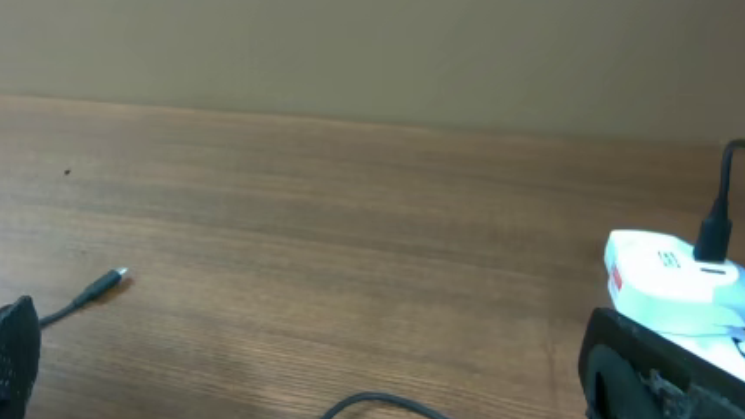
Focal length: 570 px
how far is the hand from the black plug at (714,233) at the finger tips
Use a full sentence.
The black plug at (714,233) lies roughly 31.8 centimetres from the fingertips.
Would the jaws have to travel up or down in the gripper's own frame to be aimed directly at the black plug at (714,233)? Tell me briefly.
You'd move down.
